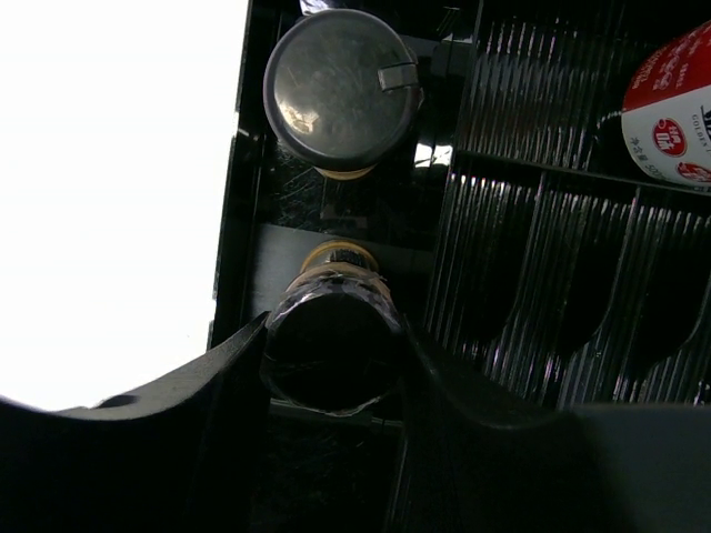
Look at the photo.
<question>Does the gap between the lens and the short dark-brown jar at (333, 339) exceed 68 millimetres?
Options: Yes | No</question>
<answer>Yes</answer>
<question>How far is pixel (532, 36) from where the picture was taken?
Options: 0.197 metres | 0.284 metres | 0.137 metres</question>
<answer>0.197 metres</answer>
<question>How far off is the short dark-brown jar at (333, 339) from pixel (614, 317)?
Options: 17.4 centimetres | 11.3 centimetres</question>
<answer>17.4 centimetres</answer>
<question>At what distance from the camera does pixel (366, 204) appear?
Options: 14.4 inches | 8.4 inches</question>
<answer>8.4 inches</answer>
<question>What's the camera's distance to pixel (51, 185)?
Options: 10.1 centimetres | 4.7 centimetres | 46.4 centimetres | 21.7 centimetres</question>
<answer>21.7 centimetres</answer>
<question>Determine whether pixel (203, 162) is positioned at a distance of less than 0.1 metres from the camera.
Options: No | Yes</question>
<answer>No</answer>
